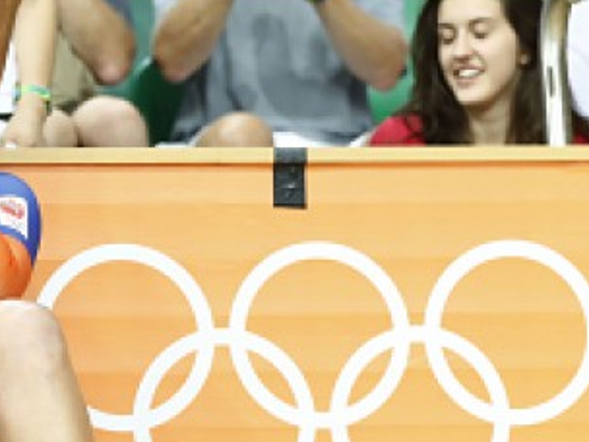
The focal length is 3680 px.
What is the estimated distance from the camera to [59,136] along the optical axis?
8872 mm

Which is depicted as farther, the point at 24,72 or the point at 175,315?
the point at 24,72

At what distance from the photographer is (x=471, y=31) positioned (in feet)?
29.6

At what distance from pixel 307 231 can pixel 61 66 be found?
8.55 feet

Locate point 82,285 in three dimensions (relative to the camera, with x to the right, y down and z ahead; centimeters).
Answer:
(-43, 13, 746)

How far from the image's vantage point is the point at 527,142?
28.5 feet

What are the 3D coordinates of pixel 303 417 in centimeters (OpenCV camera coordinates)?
(2, 40, 747)

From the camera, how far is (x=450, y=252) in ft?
24.9

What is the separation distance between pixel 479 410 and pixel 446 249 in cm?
34

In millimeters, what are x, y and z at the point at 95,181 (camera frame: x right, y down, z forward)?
(-405, -81, 7504)

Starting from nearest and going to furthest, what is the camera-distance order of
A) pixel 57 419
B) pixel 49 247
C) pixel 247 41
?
pixel 57 419, pixel 49 247, pixel 247 41

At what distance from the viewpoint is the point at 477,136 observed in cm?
903

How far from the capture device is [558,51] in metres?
7.86

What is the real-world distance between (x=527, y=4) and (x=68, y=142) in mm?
1198

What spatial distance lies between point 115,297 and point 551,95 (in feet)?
3.58

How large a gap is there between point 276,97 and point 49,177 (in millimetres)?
2952

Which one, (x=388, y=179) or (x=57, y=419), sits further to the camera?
(x=388, y=179)

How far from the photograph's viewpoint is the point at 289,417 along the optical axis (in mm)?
7462

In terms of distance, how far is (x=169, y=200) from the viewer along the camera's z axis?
296 inches

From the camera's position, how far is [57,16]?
9596 mm

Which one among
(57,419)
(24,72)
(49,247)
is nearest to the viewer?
(57,419)

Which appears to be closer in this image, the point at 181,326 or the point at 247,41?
the point at 181,326

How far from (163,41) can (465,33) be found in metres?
1.27
